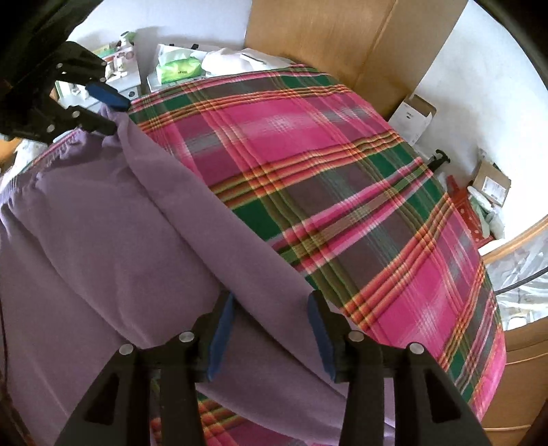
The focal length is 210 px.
What depth would a depth sensor at the camera report for the spot at column 212, row 289? No need to be exact. Use a full sentence.
Measured from the camera, the spot at column 212, row 289 is 130 mm away.
What depth would a depth sensor at the camera report for the plaid cloth at column 325, row 178? No need to be exact. Use a full sentence.
Measured from the camera, the plaid cloth at column 325, row 178 is 203 mm away.
What depth would a depth sensor at the camera report for the spot at column 304, row 140? No need to be exact. Use a full sentence.
Measured from the camera, the spot at column 304, row 140 is 223 mm away.
What depth would a depth sensor at the camera report for the spot at column 294, row 324? No need to be exact. Use a full sentence.
Measured from the camera, the spot at column 294, row 324 is 124 mm away.
What depth would a depth sensor at the camera report for the spot at column 401, row 306? No need to be exact. Use a full sentence.
Measured from the camera, the spot at column 401, row 306 is 162 mm away.
What depth would a depth sensor at the camera report for the spot at column 329, row 409? No need to be exact. Use a full sentence.
Measured from the camera, the spot at column 329, row 409 is 108 mm away.
